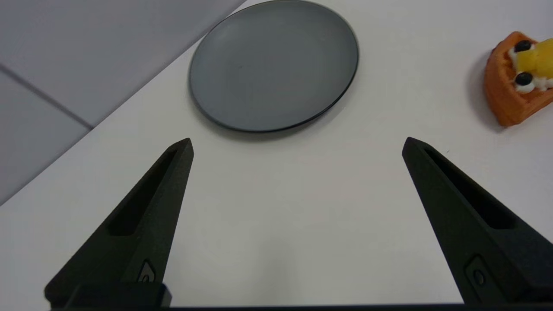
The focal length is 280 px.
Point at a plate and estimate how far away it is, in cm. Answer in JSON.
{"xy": [272, 65], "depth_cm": 38.7}
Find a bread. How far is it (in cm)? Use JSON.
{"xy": [514, 82], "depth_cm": 27.7}
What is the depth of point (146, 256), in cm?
7.4
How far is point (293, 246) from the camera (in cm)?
28.1
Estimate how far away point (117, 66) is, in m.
0.38
